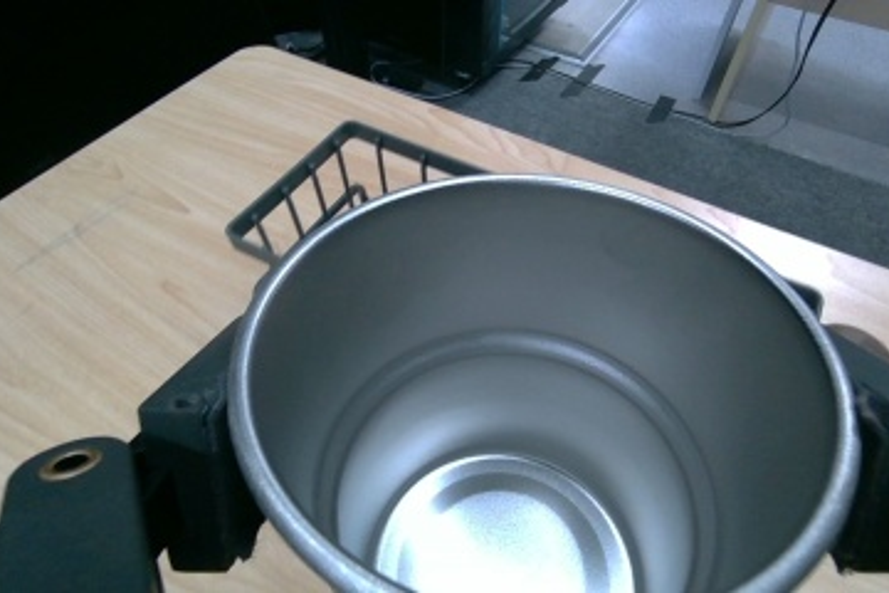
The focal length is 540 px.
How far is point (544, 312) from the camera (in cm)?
10.8
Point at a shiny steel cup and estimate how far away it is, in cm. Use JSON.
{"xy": [542, 411], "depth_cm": 11.5}
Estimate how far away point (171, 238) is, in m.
0.365
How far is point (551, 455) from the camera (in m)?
0.117
